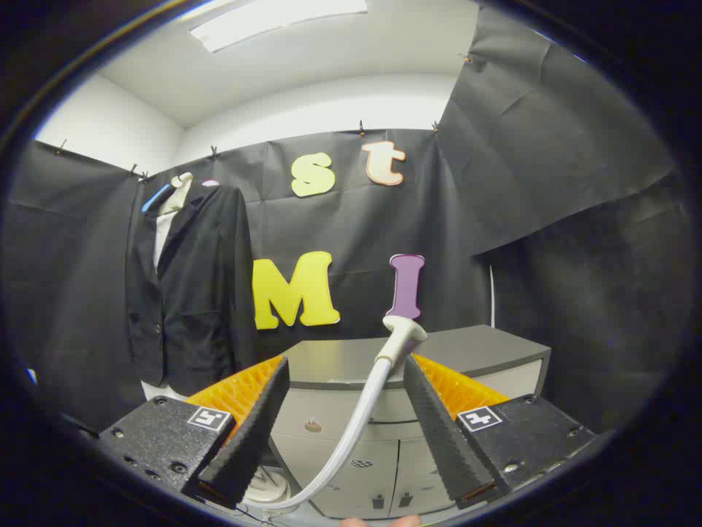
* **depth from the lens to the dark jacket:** 43 centimeters.
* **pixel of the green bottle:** No green bottle visible.
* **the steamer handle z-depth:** 40 centimeters.
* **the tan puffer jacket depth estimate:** Tan puffer jacket not found.
